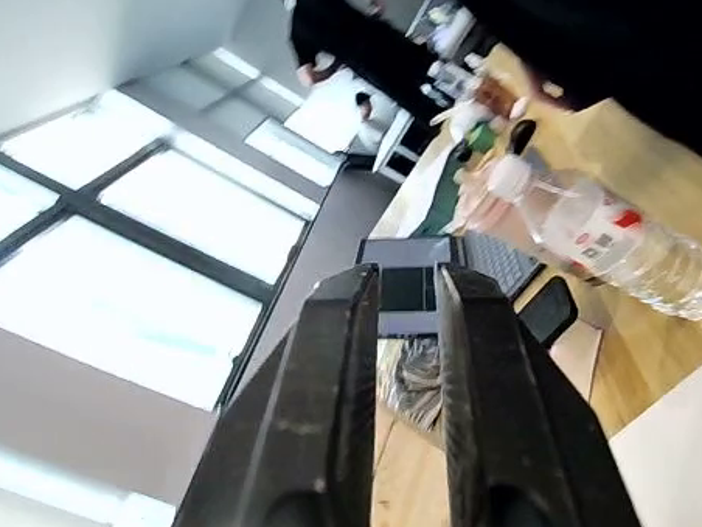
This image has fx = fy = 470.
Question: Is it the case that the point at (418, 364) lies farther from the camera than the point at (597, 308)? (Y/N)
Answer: Y.

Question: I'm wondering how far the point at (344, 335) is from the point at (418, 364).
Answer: 778 millimeters.

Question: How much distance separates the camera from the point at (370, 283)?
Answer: 86 millimeters.

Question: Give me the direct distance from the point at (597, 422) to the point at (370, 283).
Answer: 43 millimeters.

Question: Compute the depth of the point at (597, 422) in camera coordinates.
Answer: 59 millimeters.

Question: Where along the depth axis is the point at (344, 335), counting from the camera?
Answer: 70 millimeters.

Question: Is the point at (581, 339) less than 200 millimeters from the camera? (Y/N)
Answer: N.

